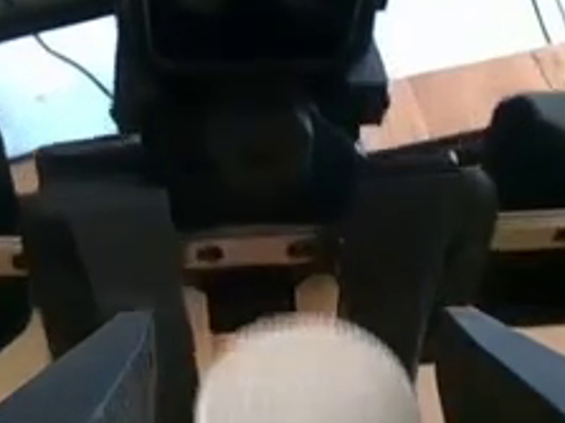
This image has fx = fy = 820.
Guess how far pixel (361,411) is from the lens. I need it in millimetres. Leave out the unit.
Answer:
91
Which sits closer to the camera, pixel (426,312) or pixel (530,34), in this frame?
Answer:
pixel (426,312)
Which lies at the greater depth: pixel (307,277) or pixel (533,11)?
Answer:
pixel (533,11)
